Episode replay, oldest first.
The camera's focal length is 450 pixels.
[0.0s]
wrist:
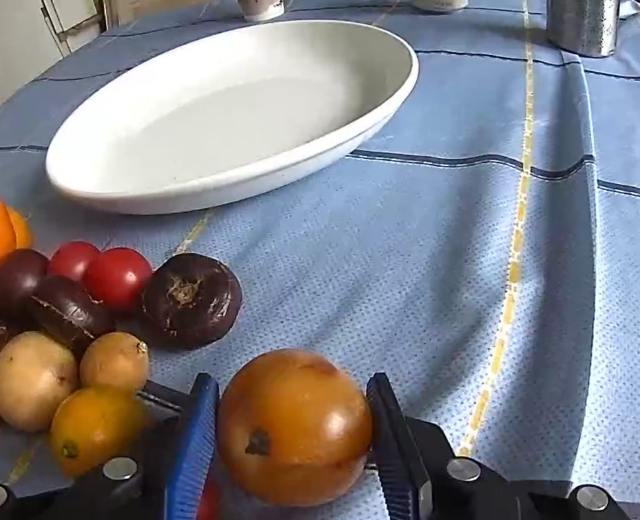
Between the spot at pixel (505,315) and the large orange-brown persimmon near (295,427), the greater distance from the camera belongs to the spot at pixel (505,315).
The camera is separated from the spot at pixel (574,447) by 10.7 cm.
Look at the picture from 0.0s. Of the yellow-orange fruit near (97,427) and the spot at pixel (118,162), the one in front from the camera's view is the yellow-orange fruit near (97,427).
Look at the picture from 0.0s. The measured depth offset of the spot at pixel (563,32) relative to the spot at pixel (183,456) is 23.5 cm.
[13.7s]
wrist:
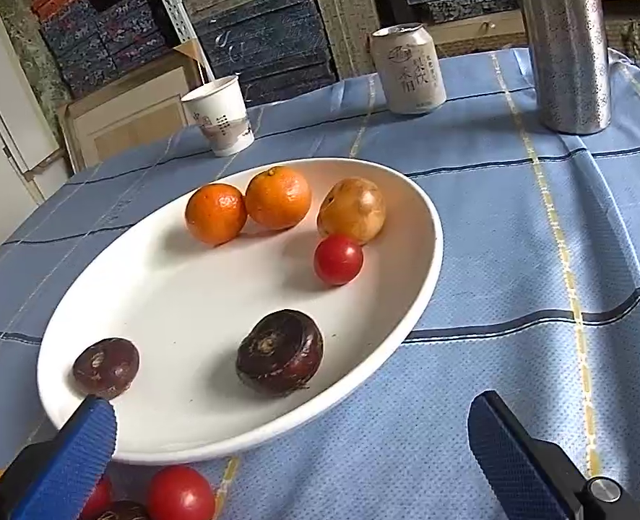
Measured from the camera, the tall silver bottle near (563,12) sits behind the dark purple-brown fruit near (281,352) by 7.5 cm.
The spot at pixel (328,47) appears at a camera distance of 124.4 cm.
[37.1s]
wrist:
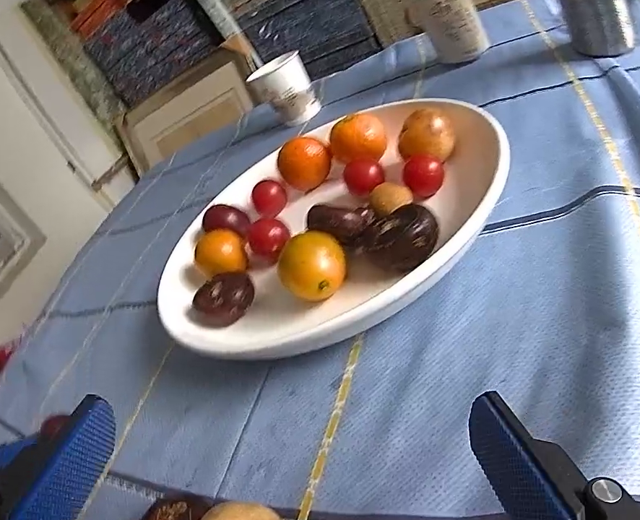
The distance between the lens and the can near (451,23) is 41.5 cm.
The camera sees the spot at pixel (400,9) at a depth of 119.6 cm.
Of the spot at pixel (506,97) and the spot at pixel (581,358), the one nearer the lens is the spot at pixel (581,358).
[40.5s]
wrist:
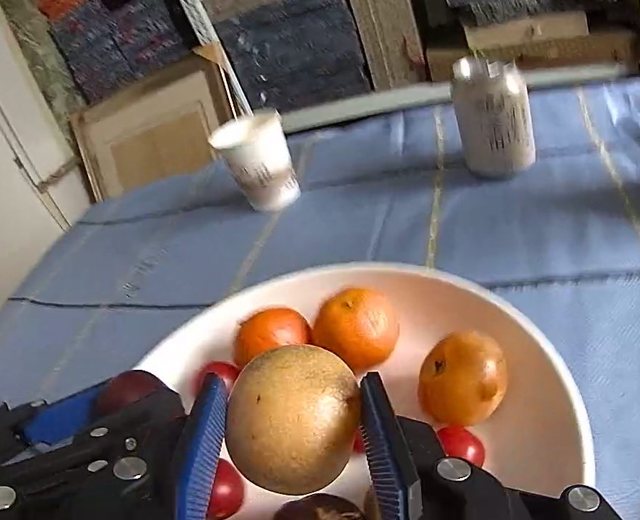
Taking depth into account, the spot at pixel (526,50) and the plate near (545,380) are 110.0 cm apart.
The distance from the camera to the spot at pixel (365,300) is 23.0 cm.
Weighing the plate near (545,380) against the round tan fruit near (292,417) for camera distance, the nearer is the round tan fruit.
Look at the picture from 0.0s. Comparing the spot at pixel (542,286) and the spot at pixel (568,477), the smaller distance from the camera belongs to the spot at pixel (568,477).
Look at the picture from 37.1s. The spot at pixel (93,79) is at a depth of 154.3 cm.
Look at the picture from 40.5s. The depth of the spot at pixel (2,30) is 109.7 cm.
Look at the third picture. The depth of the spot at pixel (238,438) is 21.7 cm.
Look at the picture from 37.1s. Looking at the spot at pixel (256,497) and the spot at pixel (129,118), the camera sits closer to the spot at pixel (256,497).
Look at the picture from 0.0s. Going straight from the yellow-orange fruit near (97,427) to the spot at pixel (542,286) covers 16.8 cm.
